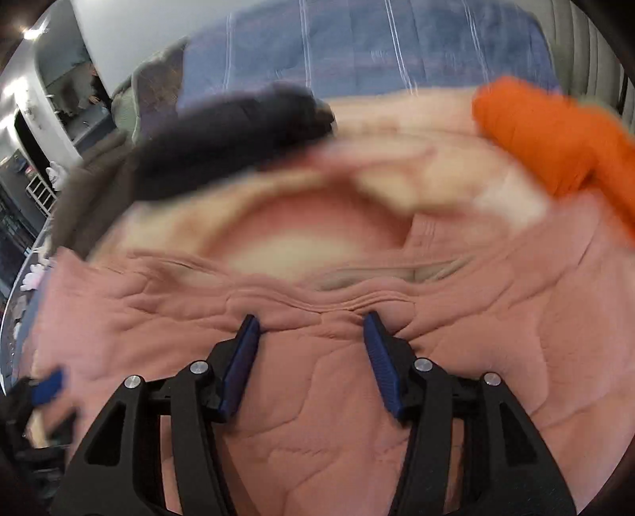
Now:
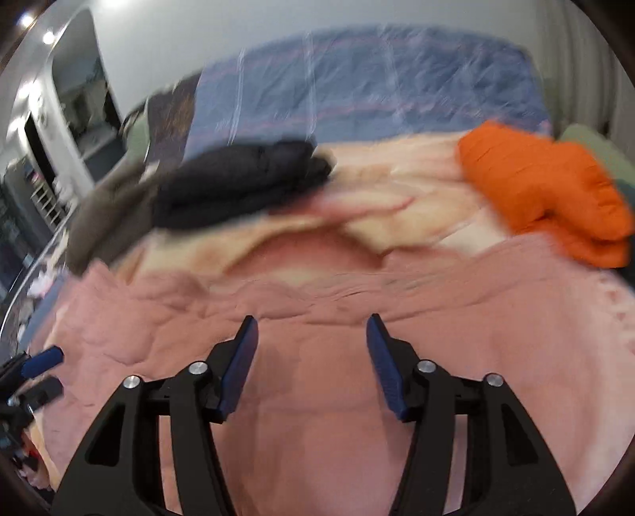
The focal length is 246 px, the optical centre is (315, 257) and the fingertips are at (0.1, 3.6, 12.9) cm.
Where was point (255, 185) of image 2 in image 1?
[243, 136]
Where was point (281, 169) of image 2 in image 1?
[272, 117]
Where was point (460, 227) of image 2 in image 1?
[491, 186]
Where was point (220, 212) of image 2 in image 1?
[203, 175]
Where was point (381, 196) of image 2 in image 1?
[395, 146]
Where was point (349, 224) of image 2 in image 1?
[359, 178]
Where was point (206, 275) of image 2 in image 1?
[191, 255]
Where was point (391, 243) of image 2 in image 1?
[413, 201]
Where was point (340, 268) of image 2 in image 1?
[350, 235]
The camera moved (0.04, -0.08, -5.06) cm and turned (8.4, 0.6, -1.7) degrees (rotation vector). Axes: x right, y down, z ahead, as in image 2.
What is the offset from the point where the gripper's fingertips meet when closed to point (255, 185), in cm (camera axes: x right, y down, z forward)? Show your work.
Same point in image 1: (243, 136)
Lens distortion: too large to triangulate
Depth ≈ 28.7 cm
Right of the camera ≈ -7.4 cm
Down from the camera ≈ -8.9 cm
From the fingertips = (right, down, depth) − fingertips = (-7.4, -8.9, 28.7) − (0.1, 3.6, 12.9) = (-7.5, -12.5, 15.8) cm
Between the fingers? no
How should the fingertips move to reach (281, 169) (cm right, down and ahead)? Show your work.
Same point in image 1: (272, 117)
Lens distortion: too large to triangulate
Depth ≈ 28.1 cm
Right of the camera ≈ -4.1 cm
Down from the camera ≈ -10.6 cm
From the fingertips = (right, down, depth) − fingertips = (-4.1, -10.6, 28.1) − (0.1, 3.6, 12.9) = (-4.2, -14.2, 15.2) cm
Between the fingers? no
